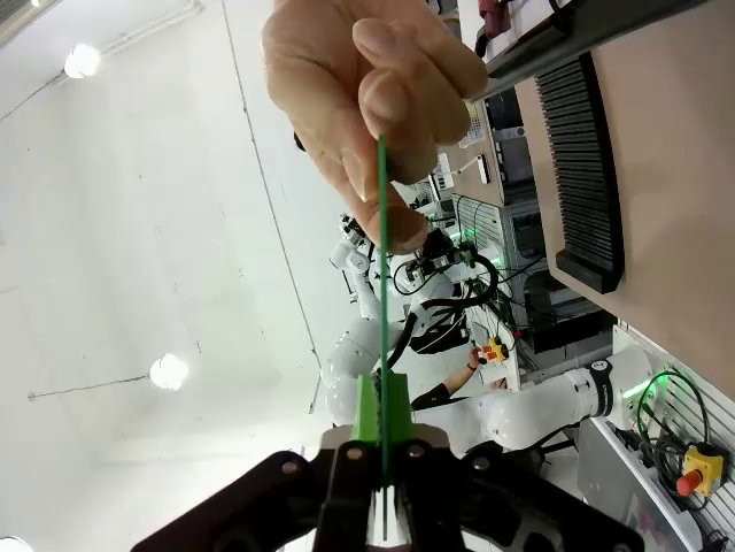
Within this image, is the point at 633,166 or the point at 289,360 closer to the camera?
the point at 633,166

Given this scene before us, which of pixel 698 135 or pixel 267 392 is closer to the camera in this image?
pixel 698 135

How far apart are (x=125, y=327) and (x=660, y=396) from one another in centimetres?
638.6

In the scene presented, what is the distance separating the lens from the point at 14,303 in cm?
392.3

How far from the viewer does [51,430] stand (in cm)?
398.1

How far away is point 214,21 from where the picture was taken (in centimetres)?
438.4

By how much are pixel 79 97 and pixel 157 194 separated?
6.512ft

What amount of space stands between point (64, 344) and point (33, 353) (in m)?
0.664

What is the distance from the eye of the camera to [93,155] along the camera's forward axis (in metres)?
4.682

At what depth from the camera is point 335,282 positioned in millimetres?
5623

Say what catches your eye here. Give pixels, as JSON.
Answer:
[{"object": "PCB", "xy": [384, 294]}]

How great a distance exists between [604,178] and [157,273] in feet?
19.049

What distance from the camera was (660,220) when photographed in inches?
17.78

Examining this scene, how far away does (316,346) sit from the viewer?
5.878 m

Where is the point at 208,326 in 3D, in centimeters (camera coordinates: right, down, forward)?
(-229.9, 59.0, 560.3)

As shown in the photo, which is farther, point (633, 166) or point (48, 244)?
point (48, 244)

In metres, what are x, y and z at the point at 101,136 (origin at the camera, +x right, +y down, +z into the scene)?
(-3.703, -2.055, 4.628)

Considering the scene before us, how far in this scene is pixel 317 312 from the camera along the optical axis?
573.0 cm
